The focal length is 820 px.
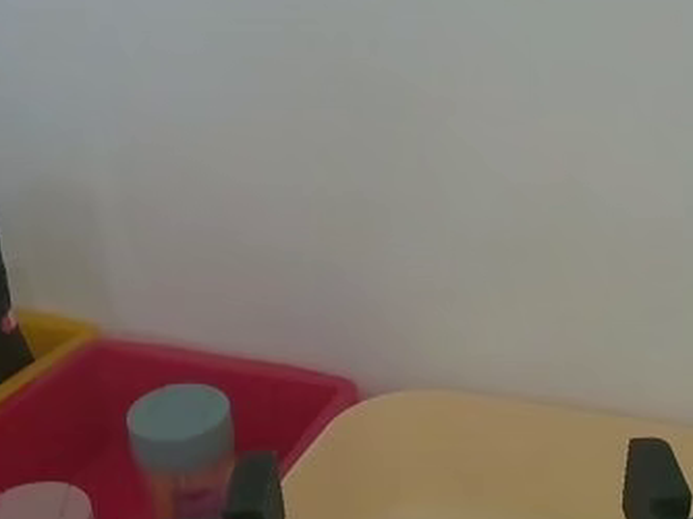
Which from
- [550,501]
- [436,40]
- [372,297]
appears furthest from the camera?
[372,297]

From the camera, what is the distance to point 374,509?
42.0 centimetres

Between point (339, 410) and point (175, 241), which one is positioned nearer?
point (339, 410)

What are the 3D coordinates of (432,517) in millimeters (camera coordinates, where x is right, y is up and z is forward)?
(46, -138, 425)

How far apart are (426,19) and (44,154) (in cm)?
24.8

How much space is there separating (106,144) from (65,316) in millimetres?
126

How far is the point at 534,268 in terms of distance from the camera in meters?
0.397

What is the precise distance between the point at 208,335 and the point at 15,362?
108 mm

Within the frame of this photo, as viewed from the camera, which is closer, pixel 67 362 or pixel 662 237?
pixel 662 237

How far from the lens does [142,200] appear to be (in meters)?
0.479

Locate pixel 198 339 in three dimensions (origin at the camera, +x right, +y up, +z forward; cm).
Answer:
(-8.8, -4.9, 49.8)

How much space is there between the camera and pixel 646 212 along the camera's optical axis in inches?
14.24

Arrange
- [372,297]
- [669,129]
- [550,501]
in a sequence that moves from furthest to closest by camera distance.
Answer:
1. [372,297]
2. [550,501]
3. [669,129]

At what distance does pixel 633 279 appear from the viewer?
376mm

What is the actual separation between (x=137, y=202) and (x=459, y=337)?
0.200 meters

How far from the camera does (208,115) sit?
0.441 m

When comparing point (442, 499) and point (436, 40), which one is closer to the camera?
point (436, 40)

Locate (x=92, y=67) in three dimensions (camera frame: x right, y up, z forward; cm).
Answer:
(-13.6, 10.2, 46.0)

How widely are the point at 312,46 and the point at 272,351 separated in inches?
6.91

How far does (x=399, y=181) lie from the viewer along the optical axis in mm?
411

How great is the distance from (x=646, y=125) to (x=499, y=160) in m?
0.070

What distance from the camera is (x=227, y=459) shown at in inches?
15.78

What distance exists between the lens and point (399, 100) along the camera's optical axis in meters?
0.395
